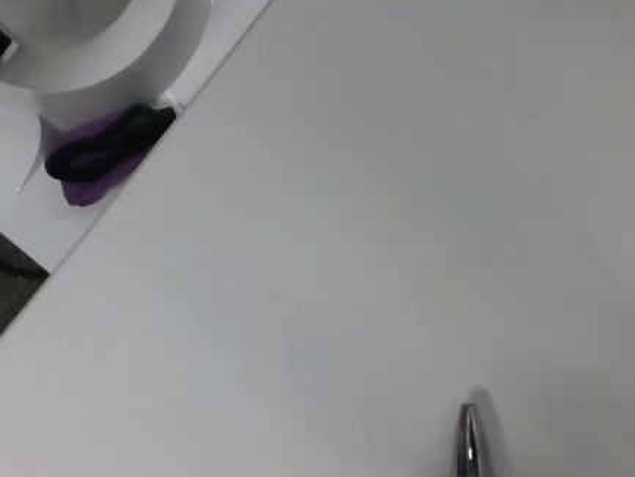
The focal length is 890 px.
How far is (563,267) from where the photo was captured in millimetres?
215

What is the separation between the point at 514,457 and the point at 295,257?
0.07m

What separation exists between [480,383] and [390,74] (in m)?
0.08

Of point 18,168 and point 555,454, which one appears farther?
point 18,168

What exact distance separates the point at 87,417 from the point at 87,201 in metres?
0.54

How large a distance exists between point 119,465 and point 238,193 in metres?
0.07

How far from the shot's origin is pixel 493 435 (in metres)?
0.21

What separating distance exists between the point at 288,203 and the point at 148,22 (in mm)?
475

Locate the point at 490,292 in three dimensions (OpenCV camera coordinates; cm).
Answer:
(4.2, 1.3, 21.6)

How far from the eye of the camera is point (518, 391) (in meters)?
0.21

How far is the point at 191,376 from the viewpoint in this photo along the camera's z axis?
21.9cm

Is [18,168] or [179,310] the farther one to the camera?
[18,168]

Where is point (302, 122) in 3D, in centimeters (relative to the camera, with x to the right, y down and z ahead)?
(-0.4, -3.0, 22.5)

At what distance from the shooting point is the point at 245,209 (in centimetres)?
22.3

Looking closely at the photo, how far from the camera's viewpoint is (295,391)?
0.22m

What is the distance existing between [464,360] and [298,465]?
1.85 inches

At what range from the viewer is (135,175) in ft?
0.75

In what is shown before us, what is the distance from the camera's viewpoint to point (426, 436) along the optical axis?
212 millimetres

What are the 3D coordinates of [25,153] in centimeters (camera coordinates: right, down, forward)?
(-24.8, -7.2, 74.9)

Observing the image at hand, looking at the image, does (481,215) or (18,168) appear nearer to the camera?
(481,215)

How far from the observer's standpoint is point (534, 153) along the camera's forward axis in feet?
0.72
